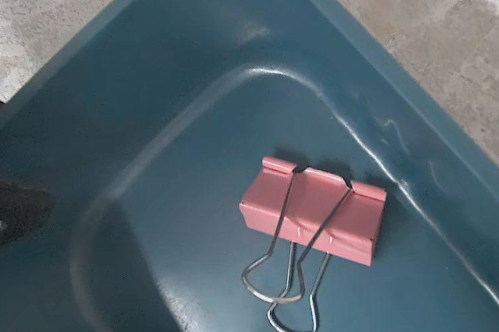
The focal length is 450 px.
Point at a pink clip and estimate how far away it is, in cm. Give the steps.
Pixel: (349, 239)
Edges: (248, 189), (378, 228)
Apparent size = sqrt((378 - 248)**2 + (228 - 189)**2) = 136 px
True size ~ 5.1 cm
Distance from the camera = focal length * true size / apparent size = 450 * 5.1 / 136 = 16.9 cm
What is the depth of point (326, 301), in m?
0.173
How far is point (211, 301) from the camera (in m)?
0.182
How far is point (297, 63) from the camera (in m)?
0.189
